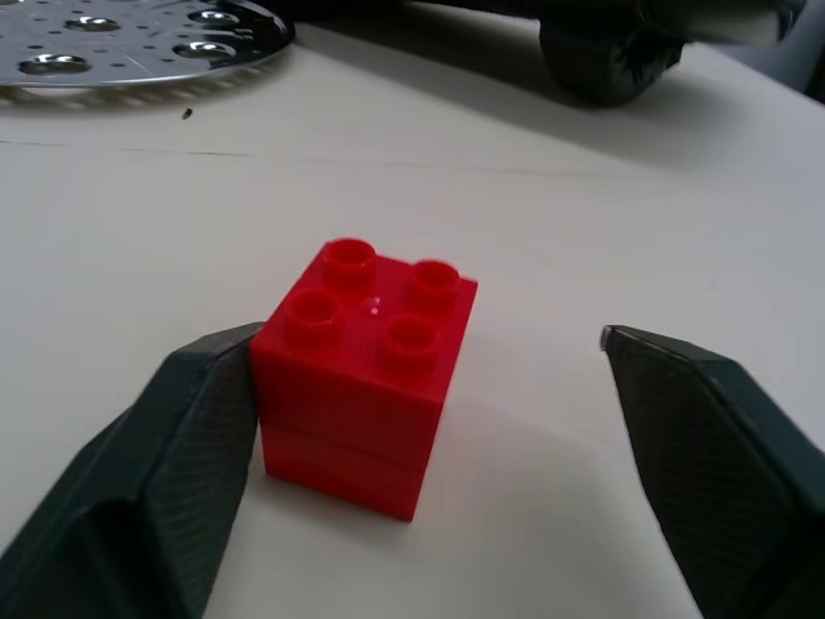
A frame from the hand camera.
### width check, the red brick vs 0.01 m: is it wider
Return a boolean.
True

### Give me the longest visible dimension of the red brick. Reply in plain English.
I'd guess 0.047 m.

